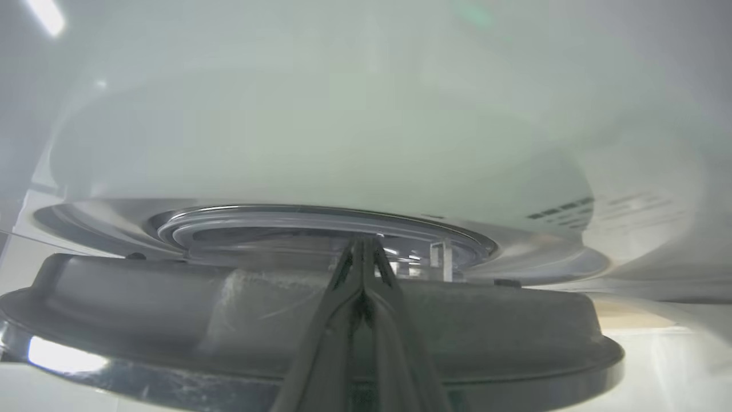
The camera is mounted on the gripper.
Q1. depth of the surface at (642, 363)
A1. 35.0 centimeters

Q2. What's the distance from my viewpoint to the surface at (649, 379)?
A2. 33.9 centimeters

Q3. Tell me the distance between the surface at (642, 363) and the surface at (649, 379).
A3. 1.9 centimeters

